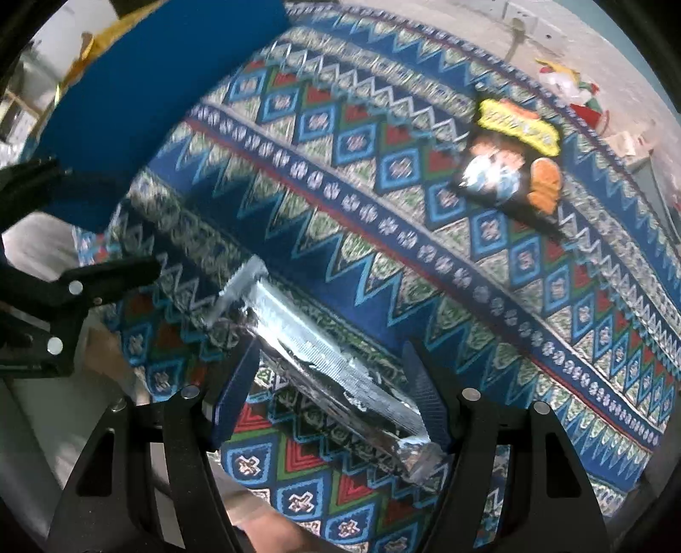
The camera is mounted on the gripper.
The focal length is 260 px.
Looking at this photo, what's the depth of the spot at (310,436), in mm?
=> It's roughly 125 mm from the lens.
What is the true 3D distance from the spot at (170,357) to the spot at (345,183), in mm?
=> Just about 158 mm.
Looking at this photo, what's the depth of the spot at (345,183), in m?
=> The camera is 0.163 m from the spot at (345,183).
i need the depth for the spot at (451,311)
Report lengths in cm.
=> Approximately 14.5 cm.
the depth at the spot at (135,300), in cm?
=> Looks like 14.7 cm.
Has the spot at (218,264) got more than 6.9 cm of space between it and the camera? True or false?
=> true
